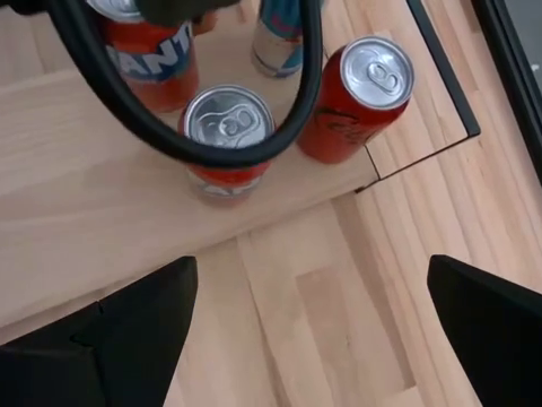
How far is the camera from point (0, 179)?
0.314 metres

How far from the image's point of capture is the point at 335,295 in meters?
0.386

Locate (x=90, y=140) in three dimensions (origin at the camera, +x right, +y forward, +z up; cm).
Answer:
(-16.0, 33.0, 5.6)

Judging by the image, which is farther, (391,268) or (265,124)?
(391,268)

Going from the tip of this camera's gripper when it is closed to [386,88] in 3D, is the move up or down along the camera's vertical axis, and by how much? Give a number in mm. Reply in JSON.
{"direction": "up", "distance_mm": 97}

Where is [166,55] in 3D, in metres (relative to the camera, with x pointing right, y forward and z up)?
(-0.070, 0.250, 0.100)

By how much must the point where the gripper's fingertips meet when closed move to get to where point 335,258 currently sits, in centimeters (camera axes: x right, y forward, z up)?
(5.6, 28.4, -4.0)

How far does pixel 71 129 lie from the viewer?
32.9cm

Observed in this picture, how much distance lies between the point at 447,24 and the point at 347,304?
38.1 centimetres

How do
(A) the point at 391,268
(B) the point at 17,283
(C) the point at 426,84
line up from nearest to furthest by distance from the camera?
(B) the point at 17,283 → (A) the point at 391,268 → (C) the point at 426,84

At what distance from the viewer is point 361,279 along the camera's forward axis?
1.290ft

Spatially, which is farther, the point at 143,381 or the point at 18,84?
the point at 18,84

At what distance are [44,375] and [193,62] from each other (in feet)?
0.912

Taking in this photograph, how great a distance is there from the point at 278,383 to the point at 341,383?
6.6 centimetres

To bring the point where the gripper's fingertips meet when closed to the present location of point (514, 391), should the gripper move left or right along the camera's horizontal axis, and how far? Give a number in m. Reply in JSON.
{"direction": "right", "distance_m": 0.035}

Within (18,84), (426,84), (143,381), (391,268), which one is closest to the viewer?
(143,381)

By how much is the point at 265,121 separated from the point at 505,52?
1.318 ft

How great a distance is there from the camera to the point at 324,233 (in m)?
0.395

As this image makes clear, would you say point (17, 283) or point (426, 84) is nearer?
point (17, 283)

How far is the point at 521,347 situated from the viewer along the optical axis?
6.9cm

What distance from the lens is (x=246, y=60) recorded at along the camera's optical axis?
1.202 feet

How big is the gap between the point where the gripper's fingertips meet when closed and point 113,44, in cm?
20.9

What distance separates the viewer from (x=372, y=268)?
1.304ft

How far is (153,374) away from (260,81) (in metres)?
0.326

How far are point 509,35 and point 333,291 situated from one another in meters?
0.398

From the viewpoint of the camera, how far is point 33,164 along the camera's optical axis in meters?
0.320

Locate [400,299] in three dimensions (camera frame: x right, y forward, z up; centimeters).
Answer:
(14.3, 39.7, -10.5)
